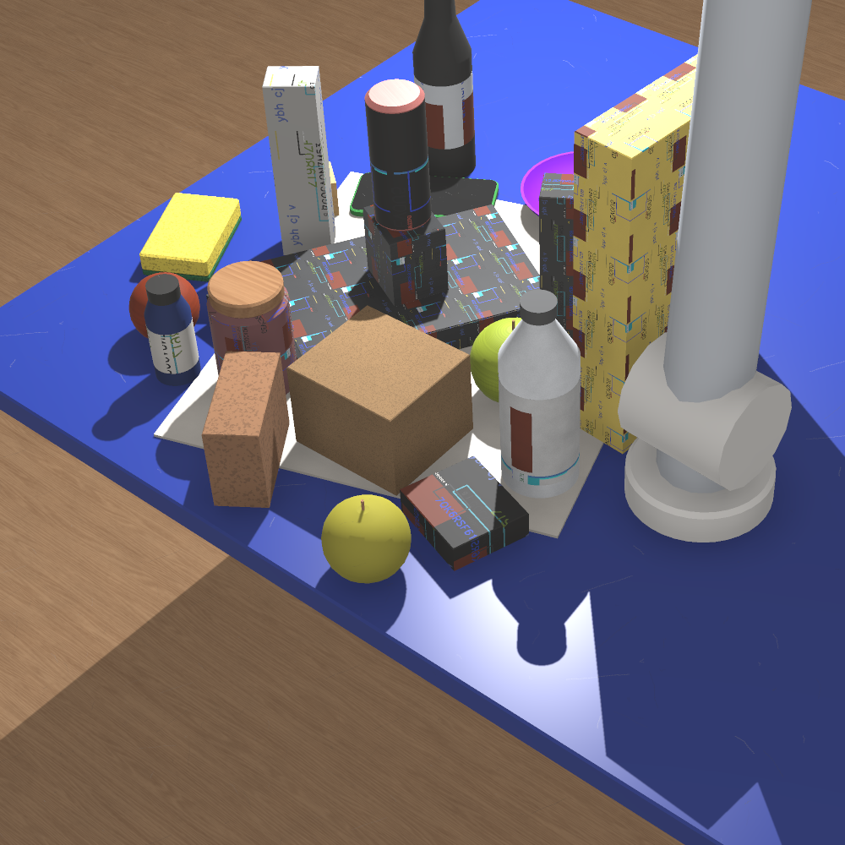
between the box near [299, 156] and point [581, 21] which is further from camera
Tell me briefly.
Point [581, 21].
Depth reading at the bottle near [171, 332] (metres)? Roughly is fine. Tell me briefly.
About 1.6 m.
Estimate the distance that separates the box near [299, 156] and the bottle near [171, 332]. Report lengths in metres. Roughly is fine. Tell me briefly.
About 0.2 m.
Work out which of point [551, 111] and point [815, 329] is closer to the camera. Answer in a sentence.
I'd say point [815, 329].
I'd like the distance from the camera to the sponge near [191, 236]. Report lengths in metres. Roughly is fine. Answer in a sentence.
That's 1.8 m.
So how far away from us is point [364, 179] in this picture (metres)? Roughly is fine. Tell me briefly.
Estimated at 1.9 m.
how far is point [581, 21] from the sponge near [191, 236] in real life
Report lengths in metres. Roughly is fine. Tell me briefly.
About 0.6 m, straight-line.
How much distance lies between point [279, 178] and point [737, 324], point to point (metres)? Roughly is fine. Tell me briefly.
Around 0.6 m.
